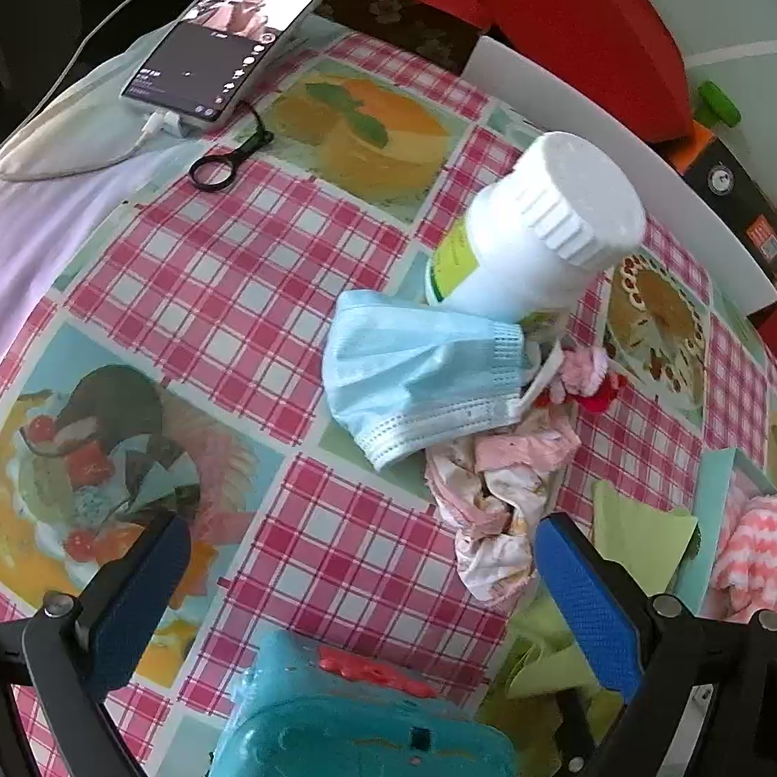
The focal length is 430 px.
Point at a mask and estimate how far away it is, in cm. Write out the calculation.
Position in the image: (413, 374)
Edge pixels: (322, 368), (521, 414)
Apparent span = √((521 − 322)² + (414 − 368)²) = 204 px
True span ≈ 8.4 cm
Distance = focal length × true span / apparent span = 430 × 8.4 / 204 = 17.7 cm
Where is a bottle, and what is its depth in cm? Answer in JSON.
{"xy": [537, 233], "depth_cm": 12.4}
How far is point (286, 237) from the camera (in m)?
0.20
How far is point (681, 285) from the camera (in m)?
0.27
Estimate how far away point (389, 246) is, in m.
0.21
